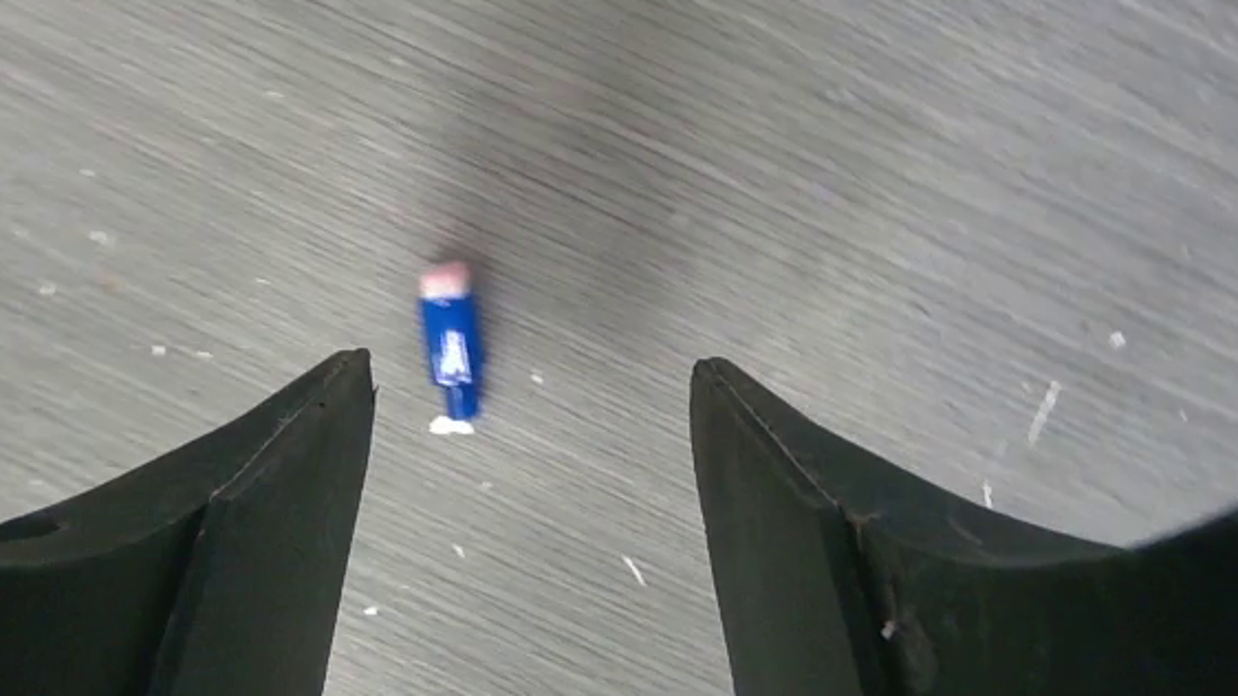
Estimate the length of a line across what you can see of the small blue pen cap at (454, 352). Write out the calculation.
Physical size ≈ 4.1 cm
Endpoints: (443, 266), (464, 421)
Size in the image = √((464 − 443)² + (421 − 266)²) = 156 px
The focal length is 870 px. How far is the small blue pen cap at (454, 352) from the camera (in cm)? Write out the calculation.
Distance from the camera = focal length × physical size ÷ size in the image = 870 × 4.1 ÷ 156 = 22.9 cm
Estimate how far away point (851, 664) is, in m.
0.073
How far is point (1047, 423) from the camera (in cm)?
22.0
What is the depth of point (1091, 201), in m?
0.208
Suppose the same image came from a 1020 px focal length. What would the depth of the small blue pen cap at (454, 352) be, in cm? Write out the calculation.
Distance from the camera = focal length × physical size ÷ size in the image = 1020 × 4.1 ÷ 156 = 26.8 cm
